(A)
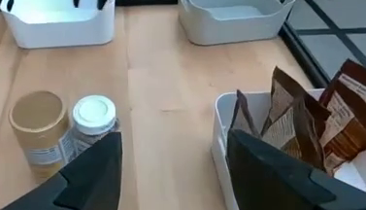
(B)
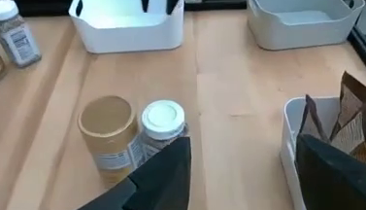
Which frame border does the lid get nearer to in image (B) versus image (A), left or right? right
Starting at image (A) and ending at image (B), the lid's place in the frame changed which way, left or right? right
